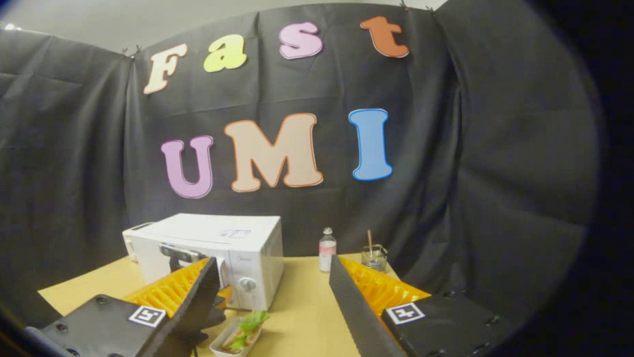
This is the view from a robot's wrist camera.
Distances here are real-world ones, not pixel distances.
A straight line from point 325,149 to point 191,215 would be 60.9 centimetres long.
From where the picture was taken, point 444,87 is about 76.9 centimetres away.
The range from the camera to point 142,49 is 82.9 centimetres.
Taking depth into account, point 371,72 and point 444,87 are 34.5 centimetres apart.
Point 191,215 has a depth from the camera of 76.3 centimetres.
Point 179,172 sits 86.9 centimetres from the camera.
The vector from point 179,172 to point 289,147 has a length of 53.8 centimetres.
